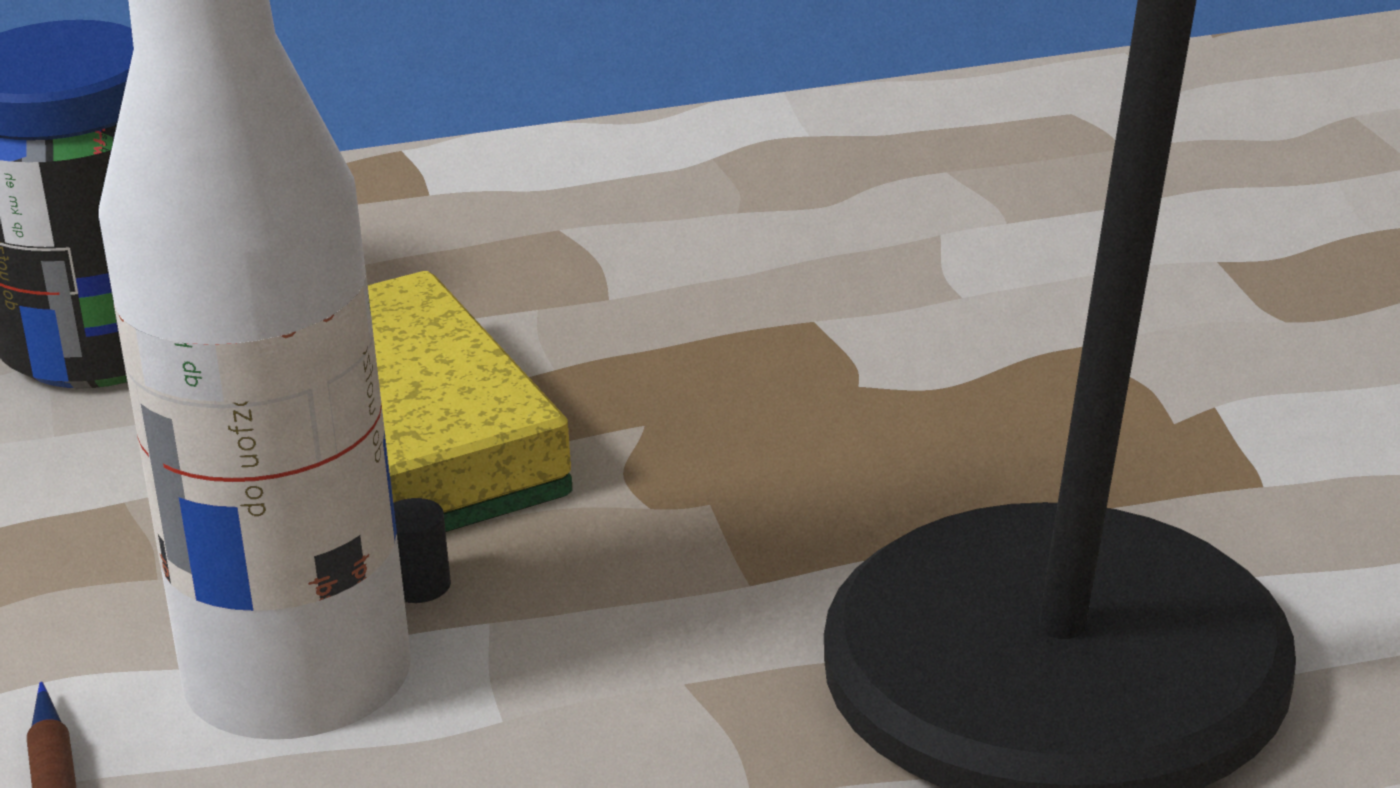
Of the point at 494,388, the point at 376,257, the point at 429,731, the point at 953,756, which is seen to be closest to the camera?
the point at 953,756

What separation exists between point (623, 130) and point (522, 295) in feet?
0.436

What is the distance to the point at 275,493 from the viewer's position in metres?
0.599

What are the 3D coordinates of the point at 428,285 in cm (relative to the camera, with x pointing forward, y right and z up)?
(78.9, -8.5, 3.4)

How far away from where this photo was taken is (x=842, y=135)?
36.87 inches

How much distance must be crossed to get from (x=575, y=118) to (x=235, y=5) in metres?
2.027

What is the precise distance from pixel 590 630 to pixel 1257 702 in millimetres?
177

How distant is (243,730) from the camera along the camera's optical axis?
0.636 meters

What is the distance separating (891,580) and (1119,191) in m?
0.153

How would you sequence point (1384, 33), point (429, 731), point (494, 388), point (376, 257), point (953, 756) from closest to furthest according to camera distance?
1. point (953, 756)
2. point (429, 731)
3. point (494, 388)
4. point (376, 257)
5. point (1384, 33)

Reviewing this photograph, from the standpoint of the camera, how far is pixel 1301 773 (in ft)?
2.000

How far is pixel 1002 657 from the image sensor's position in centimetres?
62.4

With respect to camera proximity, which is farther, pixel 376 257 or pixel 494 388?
pixel 376 257

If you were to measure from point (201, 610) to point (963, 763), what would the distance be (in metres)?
0.191

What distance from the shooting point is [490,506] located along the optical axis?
717mm

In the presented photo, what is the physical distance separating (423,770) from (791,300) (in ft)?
0.848

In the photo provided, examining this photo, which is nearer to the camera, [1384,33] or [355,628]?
[355,628]

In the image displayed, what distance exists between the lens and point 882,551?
66.7 cm

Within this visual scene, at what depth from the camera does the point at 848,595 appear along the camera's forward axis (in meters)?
0.650

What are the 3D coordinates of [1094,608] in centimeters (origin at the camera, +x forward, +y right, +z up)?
(64.1, 10.1, -5.5)

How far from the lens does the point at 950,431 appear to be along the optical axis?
75.2cm

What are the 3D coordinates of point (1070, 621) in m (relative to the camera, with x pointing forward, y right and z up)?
(0.626, 0.092, -0.057)
